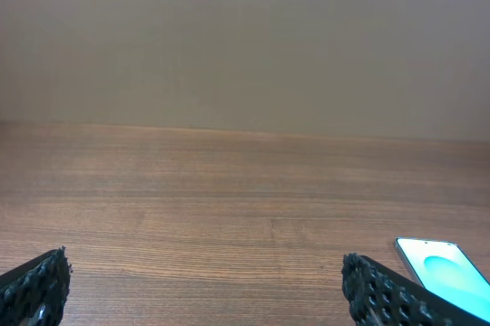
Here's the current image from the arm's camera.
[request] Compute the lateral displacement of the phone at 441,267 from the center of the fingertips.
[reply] 24.9 cm to the right
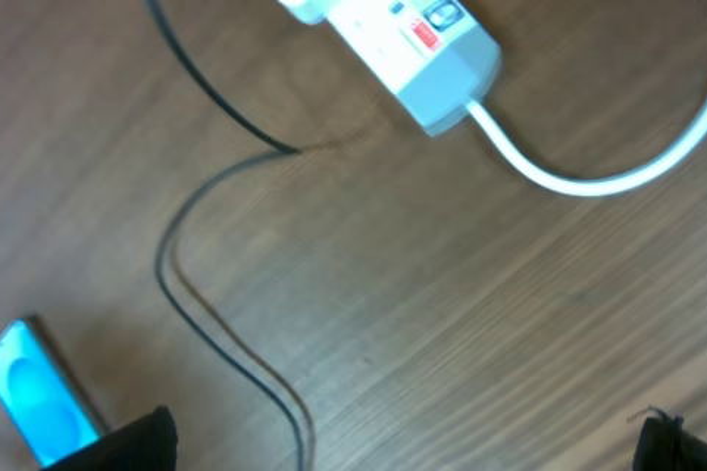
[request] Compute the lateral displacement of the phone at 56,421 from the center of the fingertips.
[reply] 28.5 cm to the left
